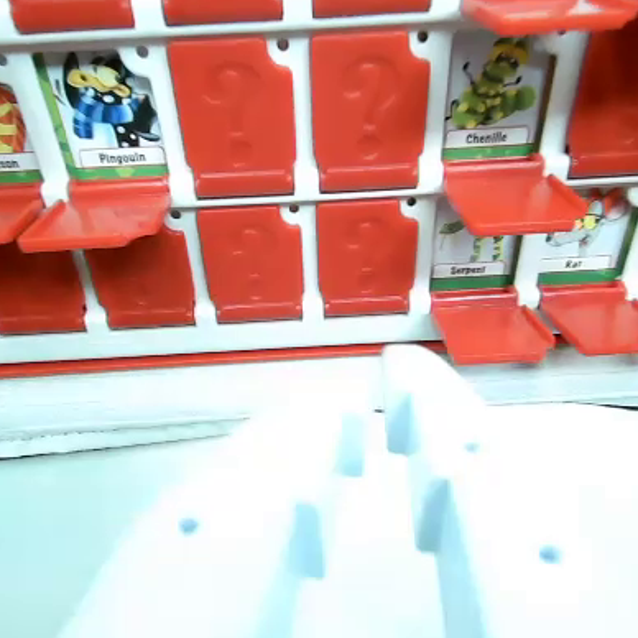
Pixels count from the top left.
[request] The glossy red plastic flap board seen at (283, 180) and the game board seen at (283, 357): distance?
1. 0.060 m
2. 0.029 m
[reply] 1. 0.060 m
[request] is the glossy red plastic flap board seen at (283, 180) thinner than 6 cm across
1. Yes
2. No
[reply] 1. Yes
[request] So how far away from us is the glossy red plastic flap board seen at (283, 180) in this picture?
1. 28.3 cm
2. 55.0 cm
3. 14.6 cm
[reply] 3. 14.6 cm
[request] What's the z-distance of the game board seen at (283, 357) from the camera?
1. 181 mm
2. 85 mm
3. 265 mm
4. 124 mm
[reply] 1. 181 mm
